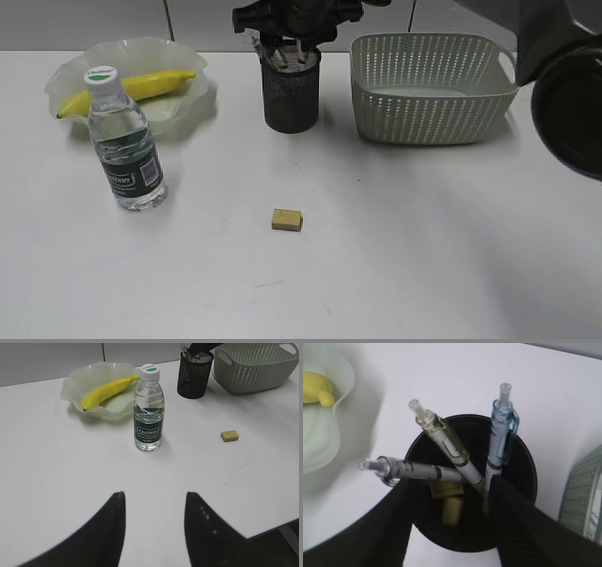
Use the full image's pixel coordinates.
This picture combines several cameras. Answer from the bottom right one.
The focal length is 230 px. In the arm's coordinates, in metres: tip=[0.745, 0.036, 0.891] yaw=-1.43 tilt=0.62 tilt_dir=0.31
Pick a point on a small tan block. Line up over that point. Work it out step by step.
Small tan block: at (450, 499)
Spot straight below the gripper: (460, 492)
Offset right in the image ≈ -0.008 m
Offset up in the image ≈ -0.006 m
Image right, in the arm's axes = (cos(yaw), sin(yaw)) = (cos(-1.43), sin(-1.43)) = (0.140, -0.990)
Image up, in the arm's axes = (-sin(yaw), cos(yaw)) = (0.990, 0.140)
Move = offset right · image right + offset up · image up = -0.008 · (0.140, -0.990) + (-0.006) · (0.990, 0.140) = (-0.007, 0.007) m
Goal = tip + move = (0.745, 0.036) + (-0.007, 0.007) = (0.738, 0.043) m
Length of the move = √((-0.007)² + 0.007²) = 0.010 m
Already lined up (within 0.02 m)? 0.010 < 0.02, so yes
